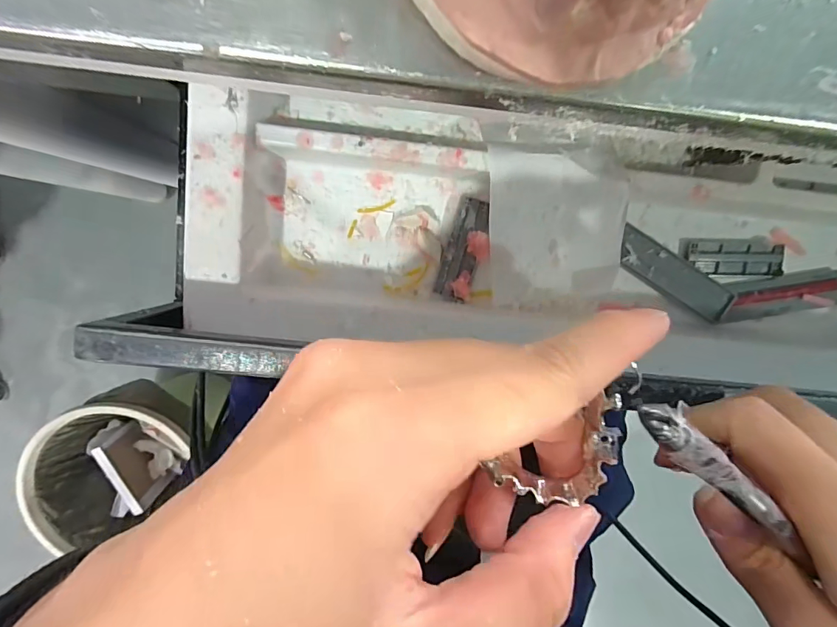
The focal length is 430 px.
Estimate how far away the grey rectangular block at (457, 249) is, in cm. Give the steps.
Edges: (479, 198), (446, 299)
Actual size ≈ 6.3 cm
Apparent size = √((479 - 446)² + (299 - 198)²) = 106 px
Distance = focal length × actual size / apparent size = 430 × 6.3 / 106 = 25.6 cm
